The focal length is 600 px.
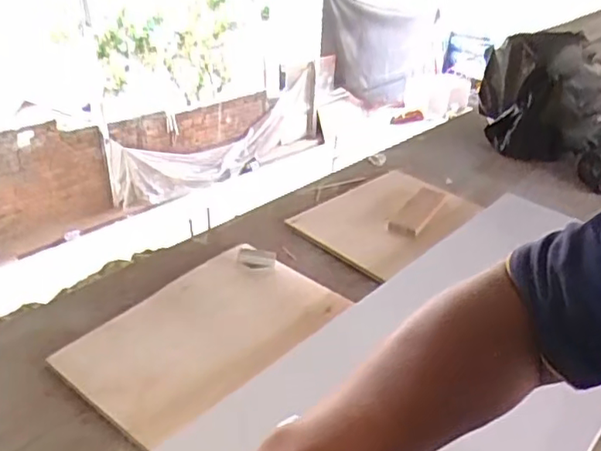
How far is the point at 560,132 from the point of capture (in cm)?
130.6

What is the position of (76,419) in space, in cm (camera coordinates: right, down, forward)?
(-25.1, 21.7, 67.2)

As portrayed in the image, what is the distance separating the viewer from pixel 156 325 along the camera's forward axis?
76.8 centimetres

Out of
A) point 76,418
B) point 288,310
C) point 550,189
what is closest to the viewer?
point 76,418

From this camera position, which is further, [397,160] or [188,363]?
[397,160]

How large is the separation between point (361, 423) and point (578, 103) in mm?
1196

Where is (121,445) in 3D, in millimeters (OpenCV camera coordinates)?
(-192, 236, 641)

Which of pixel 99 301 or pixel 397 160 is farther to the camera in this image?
pixel 397 160

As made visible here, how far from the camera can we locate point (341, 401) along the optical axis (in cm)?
30.2

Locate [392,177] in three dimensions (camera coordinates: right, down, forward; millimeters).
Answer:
(180, -93, 1174)

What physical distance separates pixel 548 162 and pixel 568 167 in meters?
0.04

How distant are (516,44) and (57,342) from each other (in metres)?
1.04

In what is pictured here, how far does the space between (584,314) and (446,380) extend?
83mm

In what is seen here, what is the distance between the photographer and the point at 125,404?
68.5cm

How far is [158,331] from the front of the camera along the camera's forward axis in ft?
2.50

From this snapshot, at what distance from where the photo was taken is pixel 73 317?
78.0 cm

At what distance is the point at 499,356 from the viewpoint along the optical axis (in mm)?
342

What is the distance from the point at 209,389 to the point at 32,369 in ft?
0.69

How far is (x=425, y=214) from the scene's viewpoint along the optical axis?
103.6cm

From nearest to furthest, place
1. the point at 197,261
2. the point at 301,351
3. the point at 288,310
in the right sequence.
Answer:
the point at 301,351 < the point at 288,310 < the point at 197,261

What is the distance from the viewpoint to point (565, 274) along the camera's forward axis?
1.122 ft

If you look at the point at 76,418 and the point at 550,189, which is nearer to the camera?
the point at 76,418

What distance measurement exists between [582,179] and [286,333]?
80.6cm
